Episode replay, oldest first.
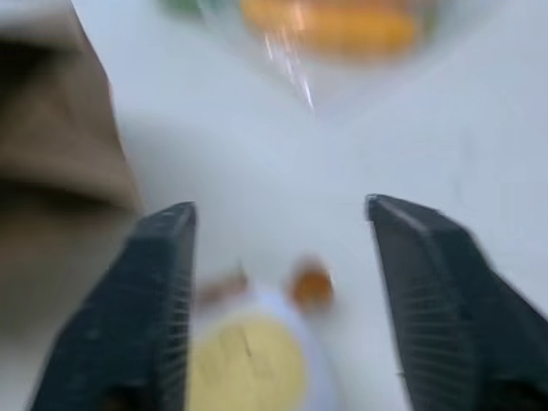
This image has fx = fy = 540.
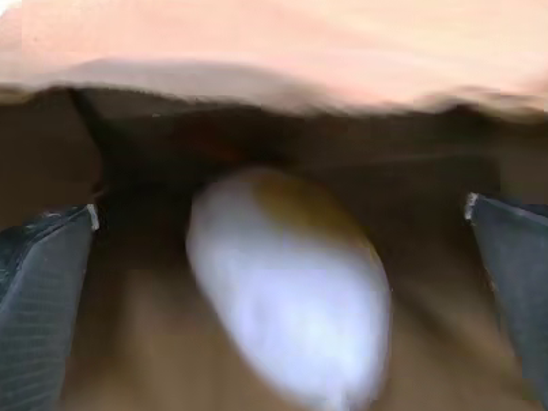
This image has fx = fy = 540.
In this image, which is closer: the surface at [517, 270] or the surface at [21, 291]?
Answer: surface at [21, 291]
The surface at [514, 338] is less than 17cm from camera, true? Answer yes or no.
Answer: Yes.
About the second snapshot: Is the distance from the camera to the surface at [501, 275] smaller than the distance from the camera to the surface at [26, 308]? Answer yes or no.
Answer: No.
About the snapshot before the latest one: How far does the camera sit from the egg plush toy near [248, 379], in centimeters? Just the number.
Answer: 17.6
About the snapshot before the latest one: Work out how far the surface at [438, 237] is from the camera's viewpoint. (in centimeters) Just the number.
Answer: 7.7
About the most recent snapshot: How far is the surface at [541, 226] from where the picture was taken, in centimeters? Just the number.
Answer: 8.4
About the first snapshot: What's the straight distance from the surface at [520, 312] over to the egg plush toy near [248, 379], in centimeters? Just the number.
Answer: 12.2
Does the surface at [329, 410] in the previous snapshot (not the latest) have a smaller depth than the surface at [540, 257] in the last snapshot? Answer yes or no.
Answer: No.
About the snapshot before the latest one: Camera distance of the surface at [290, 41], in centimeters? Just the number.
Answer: 40.6
